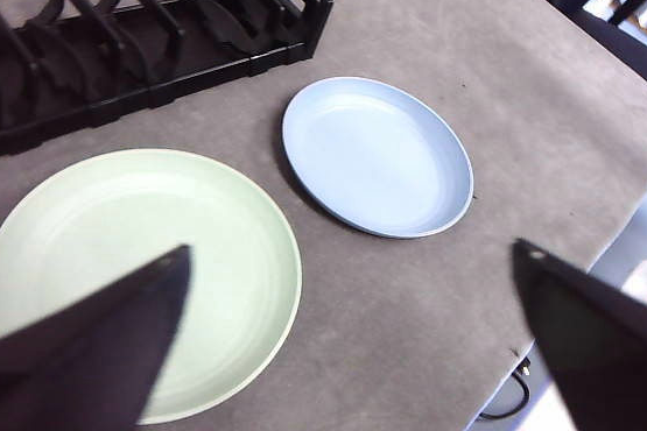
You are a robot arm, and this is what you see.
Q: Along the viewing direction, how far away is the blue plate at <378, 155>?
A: 53.9 cm.
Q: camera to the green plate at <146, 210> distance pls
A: 40.6 cm.
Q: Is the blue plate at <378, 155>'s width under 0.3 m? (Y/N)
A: Y.
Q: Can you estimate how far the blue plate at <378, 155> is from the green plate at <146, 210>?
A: 23.1 cm.
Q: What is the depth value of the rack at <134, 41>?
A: 48.6 cm.
